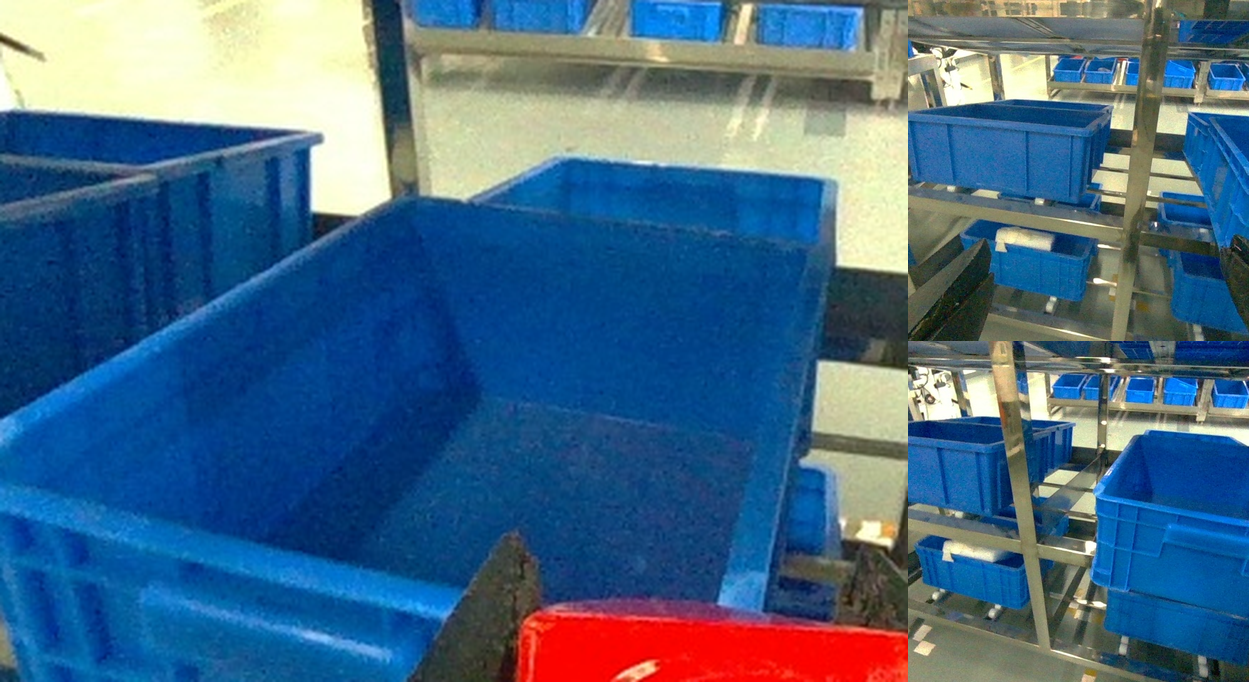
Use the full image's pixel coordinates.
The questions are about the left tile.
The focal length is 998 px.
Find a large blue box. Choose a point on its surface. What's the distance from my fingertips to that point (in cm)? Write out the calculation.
Where the fingertips would meet: pixel (682, 573), depth ≈ 10.1 cm
Large blue box: pixel (407, 447), depth ≈ 72.5 cm
Ahead = object depth − fingertip depth = 72.5 − 10.1 = 62.4 cm
Right of the fingertips ≈ -14.4 cm
Down from the fingertips ≈ 5.0 cm
Distance = √(ahead² + right² + down²) = √(62.4² + (-14.4)² + 5.0²) = 64.2 cm
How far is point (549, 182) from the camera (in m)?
1.091
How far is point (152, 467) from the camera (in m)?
0.499
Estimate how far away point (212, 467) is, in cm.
54.9
